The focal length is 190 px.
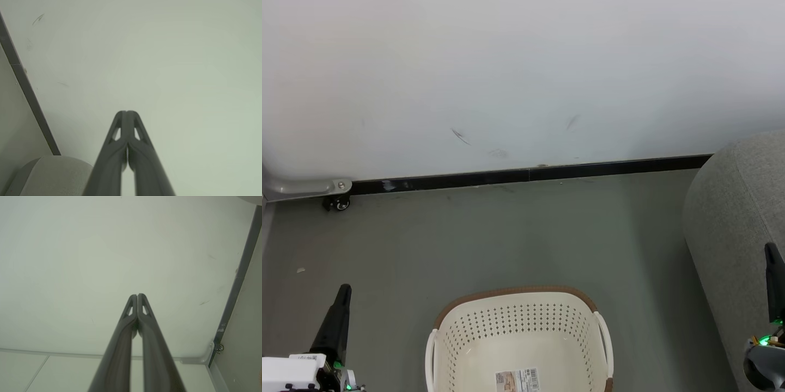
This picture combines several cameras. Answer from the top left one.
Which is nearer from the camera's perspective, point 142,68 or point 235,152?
point 142,68

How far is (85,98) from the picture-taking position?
824 mm

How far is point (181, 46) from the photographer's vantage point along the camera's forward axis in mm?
719

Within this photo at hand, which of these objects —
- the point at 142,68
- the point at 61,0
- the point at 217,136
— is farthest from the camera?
the point at 217,136

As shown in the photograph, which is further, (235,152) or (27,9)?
(235,152)

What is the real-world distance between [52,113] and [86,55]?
33.6 centimetres

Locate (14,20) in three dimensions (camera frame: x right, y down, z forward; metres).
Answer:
(-0.421, -0.281, 0.659)

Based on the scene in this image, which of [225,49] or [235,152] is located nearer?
[225,49]

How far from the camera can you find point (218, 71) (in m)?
0.763

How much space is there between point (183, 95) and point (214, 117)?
0.205 metres

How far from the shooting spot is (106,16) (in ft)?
2.181

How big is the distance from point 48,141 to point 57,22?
60.0 cm

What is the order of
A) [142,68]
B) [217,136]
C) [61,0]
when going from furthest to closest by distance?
[217,136] → [142,68] → [61,0]

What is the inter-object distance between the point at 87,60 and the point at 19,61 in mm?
272

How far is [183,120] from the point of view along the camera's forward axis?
883mm

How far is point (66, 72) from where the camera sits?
764 millimetres

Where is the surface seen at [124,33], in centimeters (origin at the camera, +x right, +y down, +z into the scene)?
(-2.5, -24.0, 69.6)

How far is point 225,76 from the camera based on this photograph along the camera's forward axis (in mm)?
774

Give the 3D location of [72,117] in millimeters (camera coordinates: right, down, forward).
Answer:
(-279, 93, 876)

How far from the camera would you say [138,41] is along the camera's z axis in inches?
28.00

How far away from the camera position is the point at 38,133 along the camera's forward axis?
0.917 meters

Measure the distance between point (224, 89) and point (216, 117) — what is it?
14.9 centimetres

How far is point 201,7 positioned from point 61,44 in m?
0.529
